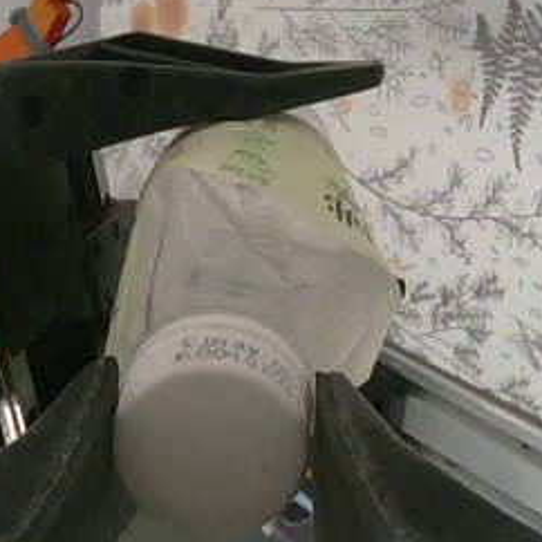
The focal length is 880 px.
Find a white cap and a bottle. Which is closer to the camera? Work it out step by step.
White cap: at (213, 410), depth ≈ 12.7 cm
Bottle: at (258, 287), depth ≈ 16.2 cm
Depths: 12.7 < 16.2
Closer: white cap
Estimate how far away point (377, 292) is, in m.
0.163
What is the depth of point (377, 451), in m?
0.104
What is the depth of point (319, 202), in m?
0.176
